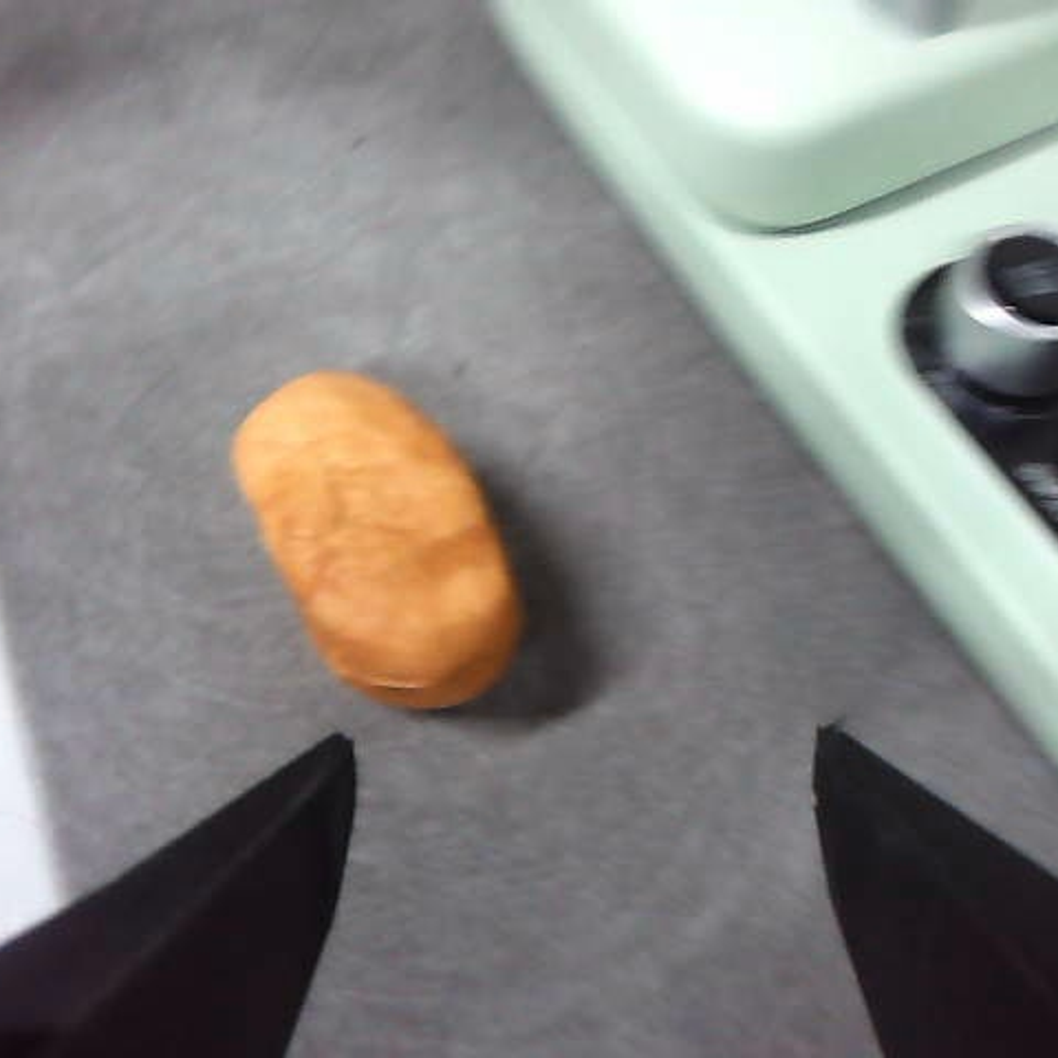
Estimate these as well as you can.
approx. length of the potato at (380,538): 8.9 centimetres
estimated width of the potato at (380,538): 4.8 centimetres
